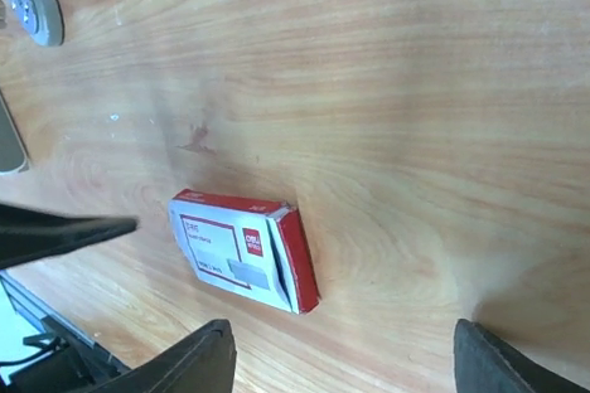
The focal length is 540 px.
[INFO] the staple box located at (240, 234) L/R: left
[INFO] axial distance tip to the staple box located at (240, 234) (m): 0.05
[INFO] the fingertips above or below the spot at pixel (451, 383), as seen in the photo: above
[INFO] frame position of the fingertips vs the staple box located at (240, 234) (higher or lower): lower
